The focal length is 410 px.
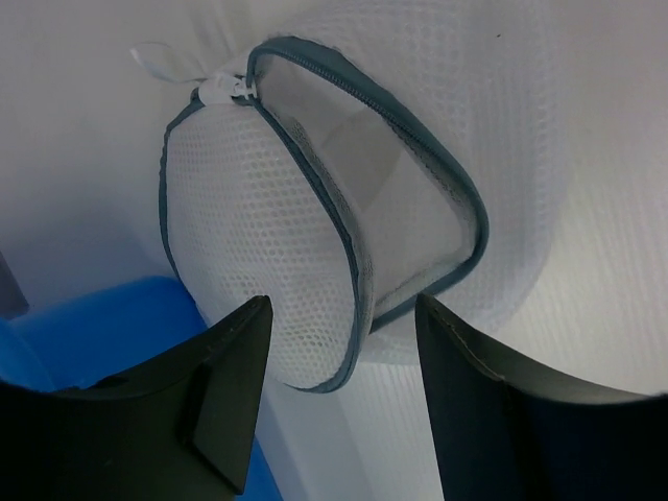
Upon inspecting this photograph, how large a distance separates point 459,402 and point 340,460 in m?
0.226

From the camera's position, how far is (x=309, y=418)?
282 millimetres

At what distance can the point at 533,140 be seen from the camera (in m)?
0.176

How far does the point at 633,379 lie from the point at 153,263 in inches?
11.66

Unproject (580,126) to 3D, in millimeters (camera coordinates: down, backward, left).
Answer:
(-53, -171, -103)

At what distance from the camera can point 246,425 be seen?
0.368 feet

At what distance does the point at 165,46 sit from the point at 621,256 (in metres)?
0.262

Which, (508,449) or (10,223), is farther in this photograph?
(10,223)

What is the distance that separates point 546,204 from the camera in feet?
0.600

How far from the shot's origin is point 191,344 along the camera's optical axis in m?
0.097

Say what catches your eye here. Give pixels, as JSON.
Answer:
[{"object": "laundry bag", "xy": [240, 209]}, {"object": "open zipper", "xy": [418, 141]}]

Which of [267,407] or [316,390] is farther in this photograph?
[267,407]

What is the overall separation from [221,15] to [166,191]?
10.6cm

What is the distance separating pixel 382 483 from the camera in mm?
277

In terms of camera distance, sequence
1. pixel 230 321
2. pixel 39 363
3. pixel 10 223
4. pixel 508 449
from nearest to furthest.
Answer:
pixel 508 449, pixel 230 321, pixel 39 363, pixel 10 223

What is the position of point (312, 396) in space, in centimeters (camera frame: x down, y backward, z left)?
(9.8, -27.5, 1.8)

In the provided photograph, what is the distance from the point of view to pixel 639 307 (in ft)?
0.607

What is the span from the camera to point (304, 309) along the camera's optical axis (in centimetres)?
19.6
